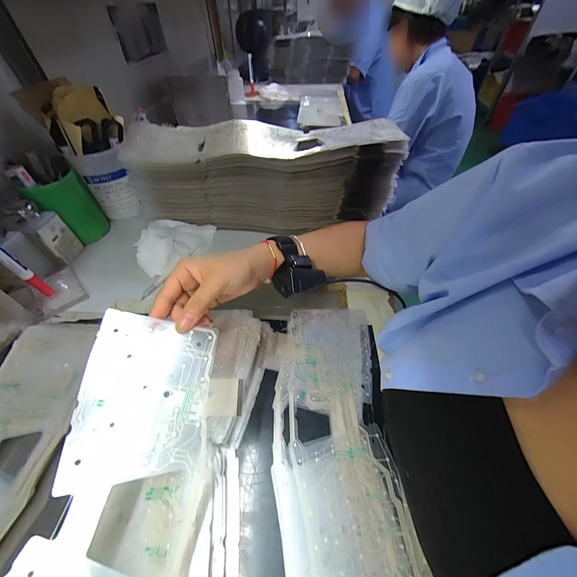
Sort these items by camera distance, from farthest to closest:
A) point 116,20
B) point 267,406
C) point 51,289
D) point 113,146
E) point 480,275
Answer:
point 116,20
point 113,146
point 51,289
point 267,406
point 480,275

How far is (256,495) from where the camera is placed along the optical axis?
0.803 ft

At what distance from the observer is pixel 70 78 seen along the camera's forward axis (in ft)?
2.206

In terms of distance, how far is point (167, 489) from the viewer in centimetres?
22.3

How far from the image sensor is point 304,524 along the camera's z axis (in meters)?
0.230

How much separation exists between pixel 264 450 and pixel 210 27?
204.9 centimetres

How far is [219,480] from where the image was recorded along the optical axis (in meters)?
0.235

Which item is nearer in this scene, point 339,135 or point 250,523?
point 250,523

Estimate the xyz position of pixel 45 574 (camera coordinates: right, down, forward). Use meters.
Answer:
(-0.152, 0.178, 0.159)

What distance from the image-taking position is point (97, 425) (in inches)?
7.88

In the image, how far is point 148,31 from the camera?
79.3 centimetres

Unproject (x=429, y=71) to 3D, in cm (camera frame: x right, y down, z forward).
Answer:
(44.5, -68.5, 80.4)

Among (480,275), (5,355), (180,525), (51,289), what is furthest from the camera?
(51,289)

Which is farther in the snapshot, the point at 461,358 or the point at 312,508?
the point at 312,508

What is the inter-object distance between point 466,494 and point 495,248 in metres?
0.185

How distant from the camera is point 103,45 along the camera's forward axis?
0.641m

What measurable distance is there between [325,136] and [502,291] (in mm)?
369

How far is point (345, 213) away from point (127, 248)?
418 mm

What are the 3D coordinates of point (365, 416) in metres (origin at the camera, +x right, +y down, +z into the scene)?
(0.087, 0.146, 0.289)

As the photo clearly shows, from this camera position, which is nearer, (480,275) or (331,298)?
(480,275)

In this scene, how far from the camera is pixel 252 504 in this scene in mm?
240

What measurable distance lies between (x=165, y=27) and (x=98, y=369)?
46.29 inches

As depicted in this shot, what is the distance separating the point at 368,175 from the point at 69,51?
817mm
